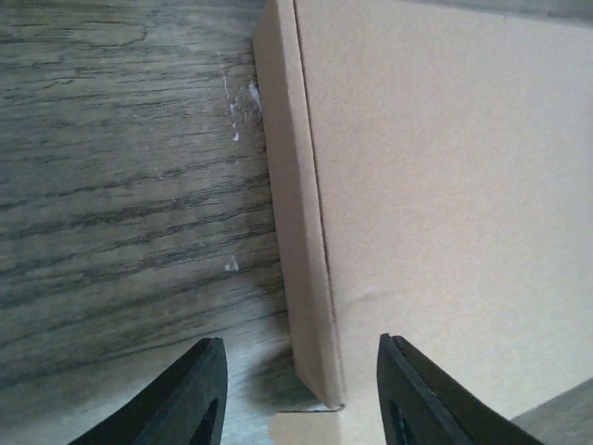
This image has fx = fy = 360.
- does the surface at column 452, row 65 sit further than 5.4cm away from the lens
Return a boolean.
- true
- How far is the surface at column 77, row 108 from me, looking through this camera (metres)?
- 0.114m
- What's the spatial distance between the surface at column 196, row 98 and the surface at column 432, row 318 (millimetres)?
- 115mm
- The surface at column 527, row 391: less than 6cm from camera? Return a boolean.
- false
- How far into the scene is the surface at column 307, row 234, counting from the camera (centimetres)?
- 11.1cm
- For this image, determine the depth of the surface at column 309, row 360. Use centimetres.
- 12.4cm
